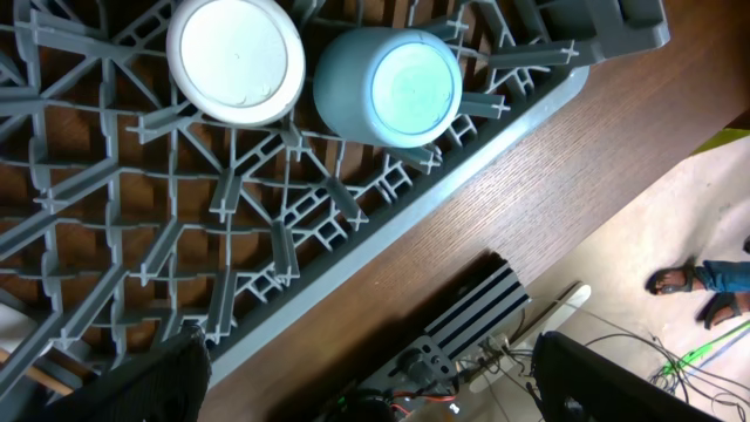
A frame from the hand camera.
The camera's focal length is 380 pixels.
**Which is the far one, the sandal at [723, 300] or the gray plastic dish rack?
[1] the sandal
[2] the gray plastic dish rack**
[1] the sandal

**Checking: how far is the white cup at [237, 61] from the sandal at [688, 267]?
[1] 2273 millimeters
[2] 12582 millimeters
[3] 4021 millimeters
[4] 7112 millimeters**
[1] 2273 millimeters

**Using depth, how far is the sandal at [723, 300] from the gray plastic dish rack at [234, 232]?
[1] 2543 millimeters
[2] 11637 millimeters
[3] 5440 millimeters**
[1] 2543 millimeters

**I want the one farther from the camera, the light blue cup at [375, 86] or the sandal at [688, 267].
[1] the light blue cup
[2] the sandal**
[2] the sandal

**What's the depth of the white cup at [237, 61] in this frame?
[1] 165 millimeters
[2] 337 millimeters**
[1] 165 millimeters

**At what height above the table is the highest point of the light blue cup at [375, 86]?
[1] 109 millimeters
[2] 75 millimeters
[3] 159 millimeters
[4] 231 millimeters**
[1] 109 millimeters

